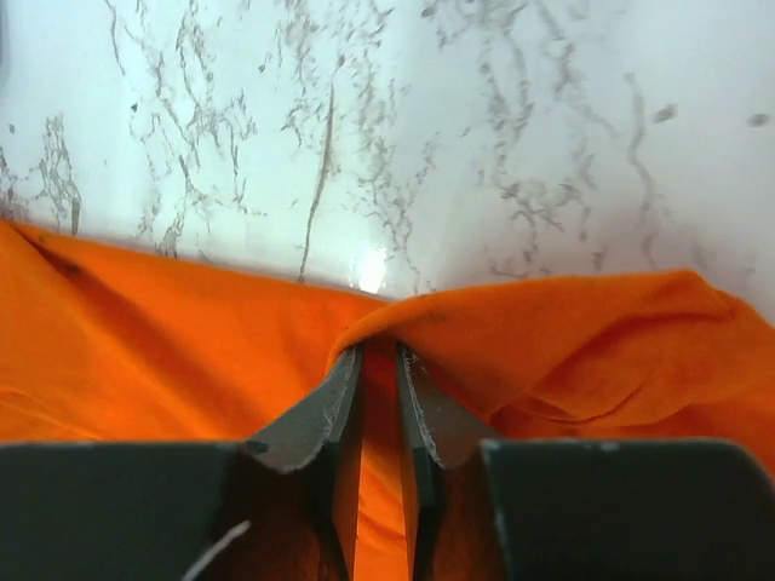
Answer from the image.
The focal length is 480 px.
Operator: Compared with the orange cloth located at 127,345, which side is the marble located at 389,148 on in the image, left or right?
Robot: Right.
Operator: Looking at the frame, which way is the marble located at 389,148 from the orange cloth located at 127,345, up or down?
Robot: Up.
